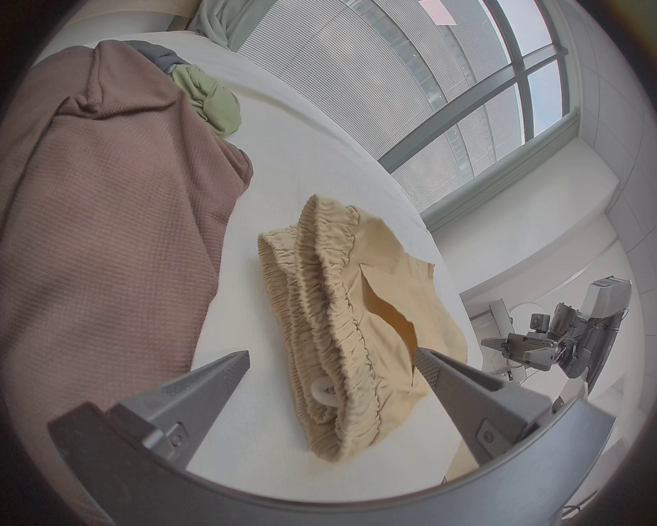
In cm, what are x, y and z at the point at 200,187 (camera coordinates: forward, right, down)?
(10.2, -9.0, -5.3)

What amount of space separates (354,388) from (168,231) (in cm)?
12.4

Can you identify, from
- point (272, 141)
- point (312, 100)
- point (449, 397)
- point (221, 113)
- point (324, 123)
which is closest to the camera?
point (449, 397)

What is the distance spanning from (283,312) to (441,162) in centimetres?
181.3

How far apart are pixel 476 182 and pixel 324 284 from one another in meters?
2.034

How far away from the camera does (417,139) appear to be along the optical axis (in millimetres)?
1096

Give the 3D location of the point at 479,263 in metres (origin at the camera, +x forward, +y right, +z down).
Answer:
(1.517, 1.595, 0.007)

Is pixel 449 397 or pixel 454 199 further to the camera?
pixel 454 199

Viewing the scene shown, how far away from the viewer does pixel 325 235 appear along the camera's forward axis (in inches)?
3.54

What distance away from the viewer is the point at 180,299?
7.1 centimetres

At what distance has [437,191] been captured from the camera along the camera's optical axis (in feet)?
5.089

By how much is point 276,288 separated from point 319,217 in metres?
0.056

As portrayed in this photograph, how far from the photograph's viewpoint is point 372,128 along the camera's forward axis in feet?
3.577

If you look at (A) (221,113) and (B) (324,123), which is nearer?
(A) (221,113)

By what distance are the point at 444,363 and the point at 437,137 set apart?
5.430ft

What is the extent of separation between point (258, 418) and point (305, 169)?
0.292 meters

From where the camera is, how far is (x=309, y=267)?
9.0 centimetres

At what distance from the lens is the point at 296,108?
41.1 centimetres

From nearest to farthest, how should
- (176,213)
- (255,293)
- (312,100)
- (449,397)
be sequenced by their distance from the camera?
(449,397) < (176,213) < (255,293) < (312,100)

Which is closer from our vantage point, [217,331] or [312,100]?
[217,331]

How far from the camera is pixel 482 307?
1774mm

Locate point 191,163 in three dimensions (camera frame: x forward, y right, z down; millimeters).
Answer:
(100, -102, -74)

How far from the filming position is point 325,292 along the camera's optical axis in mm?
87
